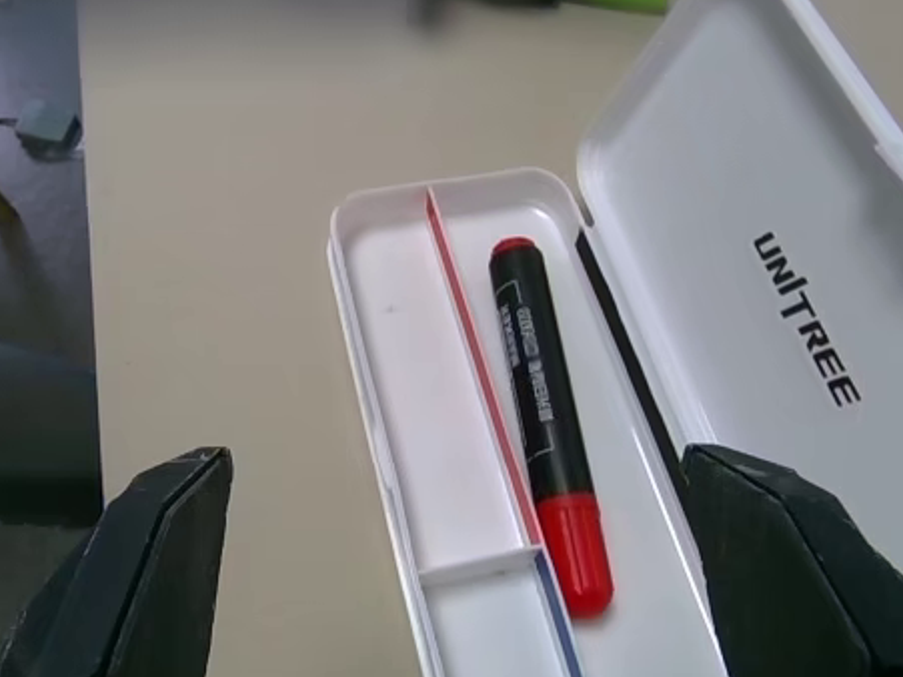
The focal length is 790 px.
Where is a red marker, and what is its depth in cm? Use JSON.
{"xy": [559, 475], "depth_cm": 22.6}
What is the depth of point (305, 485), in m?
0.240
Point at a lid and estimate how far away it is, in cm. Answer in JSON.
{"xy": [821, 321], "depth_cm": 19.9}
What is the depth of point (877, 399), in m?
0.185
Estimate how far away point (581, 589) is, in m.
0.215
